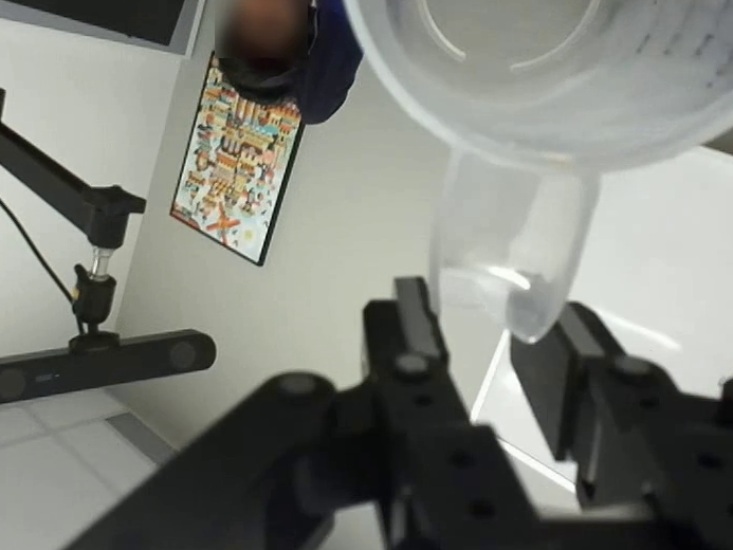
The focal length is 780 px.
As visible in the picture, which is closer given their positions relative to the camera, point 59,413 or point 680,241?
point 680,241

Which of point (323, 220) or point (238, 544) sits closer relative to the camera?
point (238, 544)

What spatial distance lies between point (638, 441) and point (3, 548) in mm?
3112

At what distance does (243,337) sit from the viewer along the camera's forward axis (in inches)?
129.35

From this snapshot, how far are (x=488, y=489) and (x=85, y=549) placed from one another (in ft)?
0.154

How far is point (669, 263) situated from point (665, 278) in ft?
0.162

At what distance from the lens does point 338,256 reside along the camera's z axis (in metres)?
2.971

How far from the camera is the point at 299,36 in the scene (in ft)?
5.332

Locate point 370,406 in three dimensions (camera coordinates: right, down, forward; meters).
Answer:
(0.001, 0.021, 0.126)

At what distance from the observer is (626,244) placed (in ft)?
8.620

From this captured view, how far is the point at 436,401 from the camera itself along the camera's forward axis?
0.119 meters

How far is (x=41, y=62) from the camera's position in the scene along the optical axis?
8.413ft

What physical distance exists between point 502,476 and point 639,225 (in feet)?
8.727

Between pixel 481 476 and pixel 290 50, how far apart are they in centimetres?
161.6

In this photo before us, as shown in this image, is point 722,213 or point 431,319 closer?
point 431,319

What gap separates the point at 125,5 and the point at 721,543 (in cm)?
264.9

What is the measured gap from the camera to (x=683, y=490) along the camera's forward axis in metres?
0.095

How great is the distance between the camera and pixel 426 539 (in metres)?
0.090

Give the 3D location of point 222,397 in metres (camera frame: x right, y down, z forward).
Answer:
(-0.632, 0.534, 3.395)

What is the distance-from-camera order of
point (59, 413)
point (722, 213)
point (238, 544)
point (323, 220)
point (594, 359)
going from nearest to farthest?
point (238, 544)
point (594, 359)
point (722, 213)
point (323, 220)
point (59, 413)

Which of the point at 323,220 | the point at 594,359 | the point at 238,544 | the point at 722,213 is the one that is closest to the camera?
the point at 238,544

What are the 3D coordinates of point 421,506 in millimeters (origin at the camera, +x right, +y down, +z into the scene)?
(6, 27, 93)

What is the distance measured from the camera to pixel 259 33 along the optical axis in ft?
5.249
